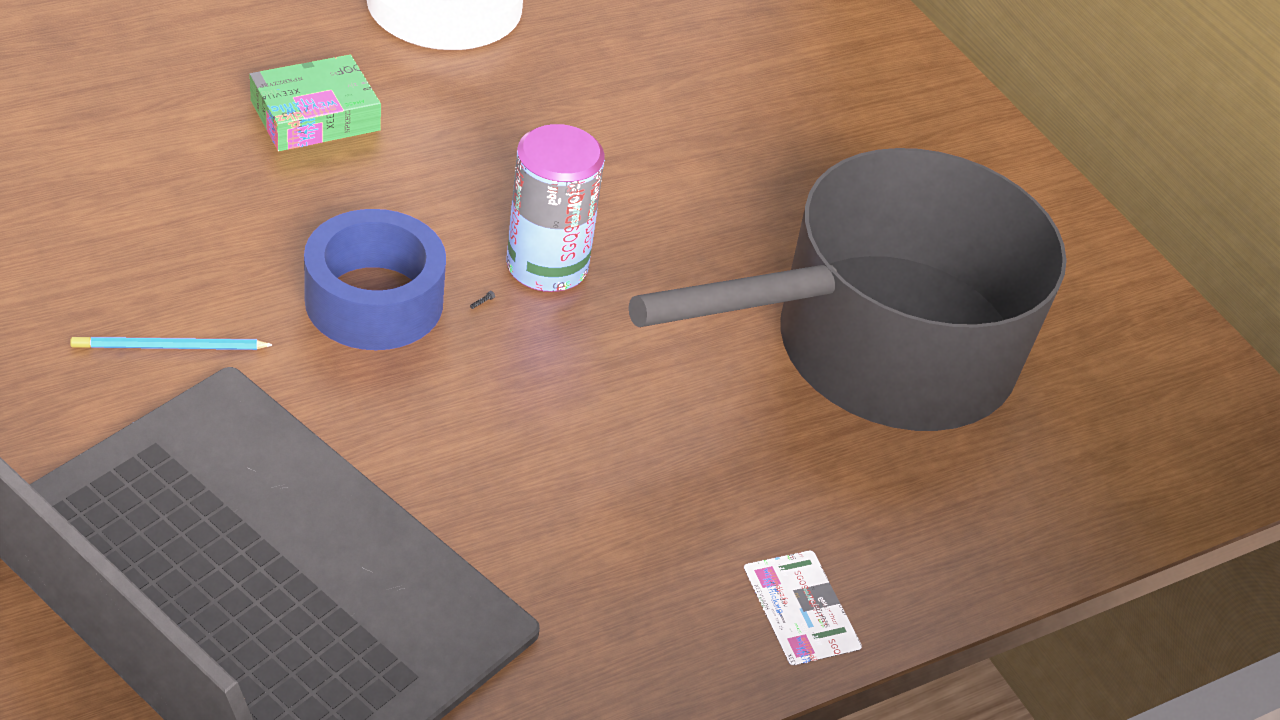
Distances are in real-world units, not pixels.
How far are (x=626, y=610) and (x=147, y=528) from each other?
0.323 meters

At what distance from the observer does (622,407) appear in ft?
4.261

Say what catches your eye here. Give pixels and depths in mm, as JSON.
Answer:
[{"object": "pencil", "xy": [166, 343], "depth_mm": 1276}, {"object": "card", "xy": [802, 607], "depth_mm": 1190}]

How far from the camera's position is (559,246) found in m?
1.336

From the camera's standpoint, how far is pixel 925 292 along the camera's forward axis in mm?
1426

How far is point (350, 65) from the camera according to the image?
4.903 feet

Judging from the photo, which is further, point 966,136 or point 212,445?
point 966,136

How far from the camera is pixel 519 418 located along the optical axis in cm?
127.8

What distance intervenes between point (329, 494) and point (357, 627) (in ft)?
0.370

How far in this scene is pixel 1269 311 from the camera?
148.0cm

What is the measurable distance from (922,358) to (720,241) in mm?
247

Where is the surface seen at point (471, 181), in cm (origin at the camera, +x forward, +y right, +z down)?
(145.6, -14.1, -14.9)

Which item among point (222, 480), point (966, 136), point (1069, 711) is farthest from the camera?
point (1069, 711)

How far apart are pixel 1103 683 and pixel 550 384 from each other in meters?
0.825

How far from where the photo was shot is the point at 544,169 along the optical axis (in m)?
1.289

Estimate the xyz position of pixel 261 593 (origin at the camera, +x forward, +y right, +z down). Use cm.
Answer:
(112.6, -24.5, 15.1)

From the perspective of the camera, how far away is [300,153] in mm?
1452

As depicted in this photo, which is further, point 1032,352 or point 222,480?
point 1032,352
